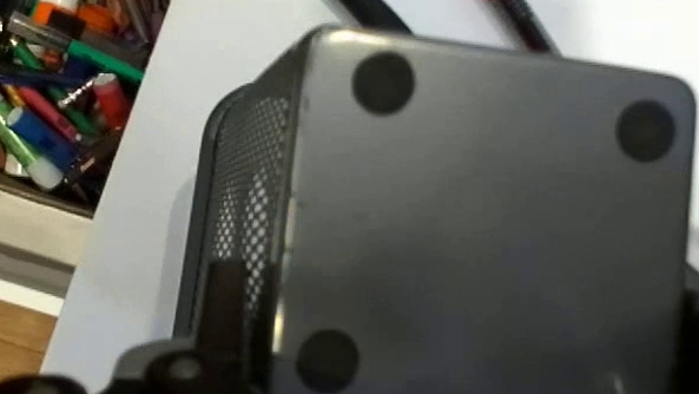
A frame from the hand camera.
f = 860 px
Q1. I'm wondering how far point x=252, y=208 is from point x=335, y=393. [inches] Reply in plain English.
A1. 1.5 inches or so.

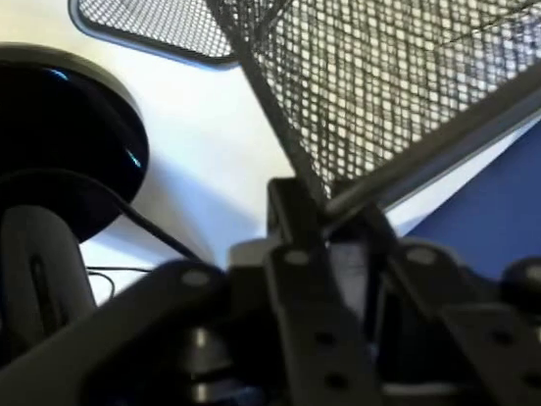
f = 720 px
Q2. I'm wondering how far point x=294, y=13 is from point x=327, y=45. [inches] Reply in plain English.
A2. 0.5 inches or so.

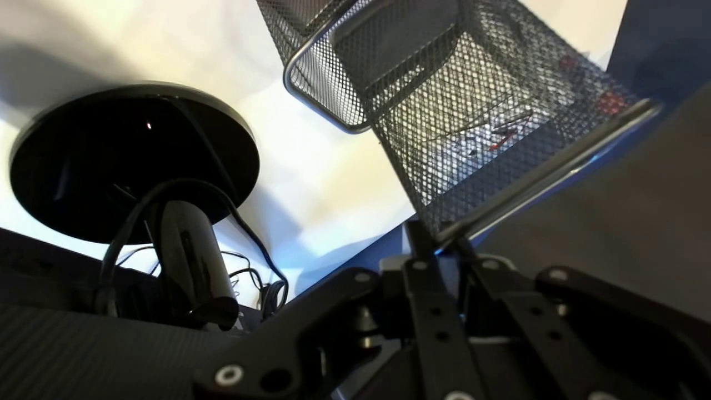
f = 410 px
Q3. I'm wondering how far point x=498, y=44 is from point x=576, y=39. [inches] Reply in plain English.
A3. 20.1 inches or so.

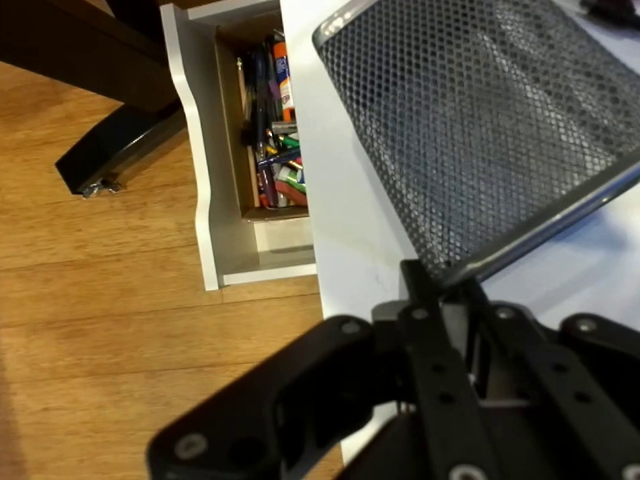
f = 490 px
Q4. I'm wondering how far point x=589, y=451 is from point x=467, y=242. [inches] Reply in plain English.
A4. 3.1 inches or so.

